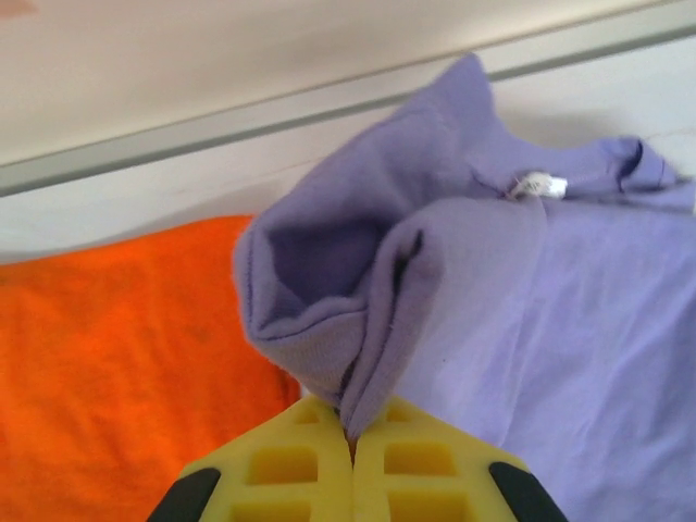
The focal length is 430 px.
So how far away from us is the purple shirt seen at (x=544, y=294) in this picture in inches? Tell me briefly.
9.2 in from the camera.
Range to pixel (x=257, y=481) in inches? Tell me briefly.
Around 2.5 in.
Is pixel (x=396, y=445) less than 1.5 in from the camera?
no
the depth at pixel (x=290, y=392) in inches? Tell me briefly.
Its depth is about 10.6 in.
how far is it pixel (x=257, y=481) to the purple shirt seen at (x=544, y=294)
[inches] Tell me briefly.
That's roughly 8.2 in.
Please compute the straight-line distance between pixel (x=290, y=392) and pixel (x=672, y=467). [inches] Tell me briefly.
~8.4 in
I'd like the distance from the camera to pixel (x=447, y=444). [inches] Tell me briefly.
About 2.7 in from the camera.
